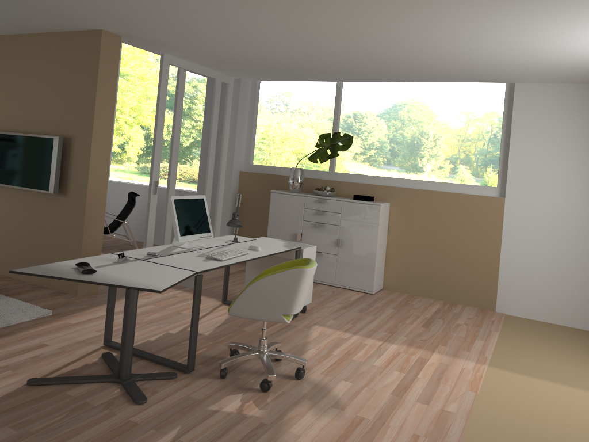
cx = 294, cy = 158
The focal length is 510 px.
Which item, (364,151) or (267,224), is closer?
(364,151)

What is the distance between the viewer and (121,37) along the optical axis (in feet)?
17.2

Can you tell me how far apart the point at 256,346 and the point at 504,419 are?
1842 millimetres

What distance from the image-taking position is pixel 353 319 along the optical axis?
16.4ft

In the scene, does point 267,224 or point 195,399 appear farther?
point 267,224

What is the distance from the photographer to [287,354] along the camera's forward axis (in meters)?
3.54

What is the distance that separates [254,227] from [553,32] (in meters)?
4.71

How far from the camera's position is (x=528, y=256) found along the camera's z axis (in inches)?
223

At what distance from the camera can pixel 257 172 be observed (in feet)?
24.3

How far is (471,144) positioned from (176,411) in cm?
455

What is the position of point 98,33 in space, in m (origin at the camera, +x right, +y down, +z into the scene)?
(-1.93, -1.23, 5.00)

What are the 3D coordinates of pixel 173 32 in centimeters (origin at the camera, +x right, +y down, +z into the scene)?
(-116, -120, 484)

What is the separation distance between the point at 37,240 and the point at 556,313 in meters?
5.58

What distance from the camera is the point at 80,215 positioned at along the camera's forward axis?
4987mm

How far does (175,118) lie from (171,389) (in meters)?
3.67

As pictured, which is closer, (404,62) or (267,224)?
(404,62)

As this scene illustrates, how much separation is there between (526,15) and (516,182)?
2.78m

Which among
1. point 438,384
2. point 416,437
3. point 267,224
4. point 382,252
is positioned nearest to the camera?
point 416,437

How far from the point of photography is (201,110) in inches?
262

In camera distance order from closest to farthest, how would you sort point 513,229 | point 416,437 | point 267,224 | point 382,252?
point 416,437 < point 513,229 < point 382,252 < point 267,224

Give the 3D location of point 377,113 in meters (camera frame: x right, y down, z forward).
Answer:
(1.08, -0.59, 6.64)

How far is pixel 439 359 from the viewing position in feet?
13.5

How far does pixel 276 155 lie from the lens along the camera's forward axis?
729cm
